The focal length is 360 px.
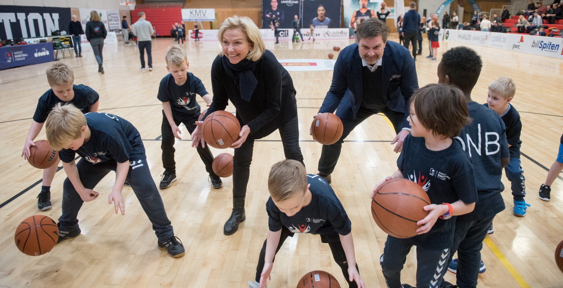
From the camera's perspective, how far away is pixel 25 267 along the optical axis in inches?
114

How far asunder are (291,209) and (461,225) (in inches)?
38.8

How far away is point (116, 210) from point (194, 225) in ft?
3.33

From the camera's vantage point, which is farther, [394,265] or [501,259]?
[501,259]

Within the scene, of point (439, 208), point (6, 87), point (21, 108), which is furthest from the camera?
point (6, 87)

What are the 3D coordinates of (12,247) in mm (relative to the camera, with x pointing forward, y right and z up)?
(3129, -2327, -898)

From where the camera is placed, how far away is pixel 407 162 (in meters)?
2.02

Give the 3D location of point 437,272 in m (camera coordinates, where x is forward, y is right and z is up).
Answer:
(2.05, 0.88, -0.73)

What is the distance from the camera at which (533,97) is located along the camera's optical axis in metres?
7.80

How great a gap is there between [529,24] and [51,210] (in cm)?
2056

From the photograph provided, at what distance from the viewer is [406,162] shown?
2.03 metres

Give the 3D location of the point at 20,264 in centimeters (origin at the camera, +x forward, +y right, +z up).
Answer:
(291, -210, -97)

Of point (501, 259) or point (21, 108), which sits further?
point (21, 108)

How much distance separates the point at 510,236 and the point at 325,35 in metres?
22.8

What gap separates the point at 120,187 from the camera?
2566 mm

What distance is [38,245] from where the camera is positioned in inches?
109

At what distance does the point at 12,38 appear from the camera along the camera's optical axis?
1598 centimetres

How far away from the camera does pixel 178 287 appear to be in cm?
264

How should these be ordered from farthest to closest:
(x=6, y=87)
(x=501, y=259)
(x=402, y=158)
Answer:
(x=6, y=87) → (x=501, y=259) → (x=402, y=158)

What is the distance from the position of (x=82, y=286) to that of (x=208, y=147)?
5.91 feet

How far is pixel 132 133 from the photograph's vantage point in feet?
9.64

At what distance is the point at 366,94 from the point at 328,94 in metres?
0.37

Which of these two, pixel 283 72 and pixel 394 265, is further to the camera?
pixel 283 72
